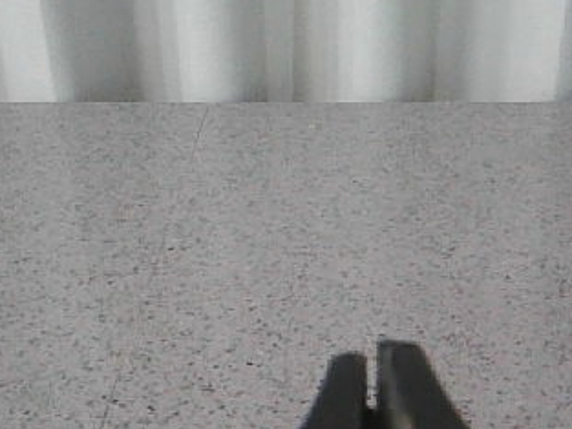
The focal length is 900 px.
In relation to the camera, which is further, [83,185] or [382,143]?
[382,143]

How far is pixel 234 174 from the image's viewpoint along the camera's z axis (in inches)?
23.76

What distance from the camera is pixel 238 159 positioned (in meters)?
0.622

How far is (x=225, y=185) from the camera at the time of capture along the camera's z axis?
1.939ft

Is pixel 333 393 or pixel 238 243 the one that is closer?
pixel 333 393

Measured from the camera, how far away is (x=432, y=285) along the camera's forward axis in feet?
1.583

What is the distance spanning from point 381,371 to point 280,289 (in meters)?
0.380

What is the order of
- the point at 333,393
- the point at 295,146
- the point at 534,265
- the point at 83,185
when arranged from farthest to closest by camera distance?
the point at 295,146
the point at 83,185
the point at 534,265
the point at 333,393

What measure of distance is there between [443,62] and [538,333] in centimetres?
32.6

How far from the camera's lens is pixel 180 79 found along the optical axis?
0.718 meters

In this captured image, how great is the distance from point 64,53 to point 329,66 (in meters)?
0.202

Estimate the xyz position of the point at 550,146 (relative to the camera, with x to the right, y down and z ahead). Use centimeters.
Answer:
(18.9, -4.8, 62.7)

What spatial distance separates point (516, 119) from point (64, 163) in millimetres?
329

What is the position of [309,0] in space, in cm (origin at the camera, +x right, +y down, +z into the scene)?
(1.8, -16.6, 69.1)

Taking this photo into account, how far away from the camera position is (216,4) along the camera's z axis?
26.65 inches

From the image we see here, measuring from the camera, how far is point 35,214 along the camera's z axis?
0.565m

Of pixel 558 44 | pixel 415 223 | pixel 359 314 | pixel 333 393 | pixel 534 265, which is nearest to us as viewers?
pixel 333 393

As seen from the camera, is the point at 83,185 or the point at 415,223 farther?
the point at 83,185

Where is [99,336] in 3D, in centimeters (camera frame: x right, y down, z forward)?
(-9.1, 6.0, 45.6)

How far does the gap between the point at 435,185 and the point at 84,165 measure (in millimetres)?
236

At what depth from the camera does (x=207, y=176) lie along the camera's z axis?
0.602m

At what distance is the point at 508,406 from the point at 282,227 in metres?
0.190

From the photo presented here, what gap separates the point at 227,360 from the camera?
0.436 m
